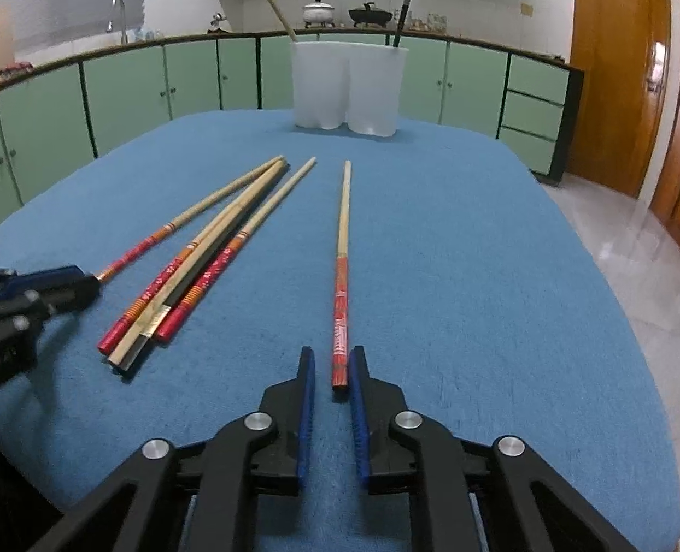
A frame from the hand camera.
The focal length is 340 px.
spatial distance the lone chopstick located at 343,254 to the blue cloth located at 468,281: 72 millimeters
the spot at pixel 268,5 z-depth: 2139 millimeters
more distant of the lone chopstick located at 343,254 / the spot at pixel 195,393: the lone chopstick located at 343,254
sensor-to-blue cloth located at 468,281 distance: 179 millimeters
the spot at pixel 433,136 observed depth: 427 millimeters
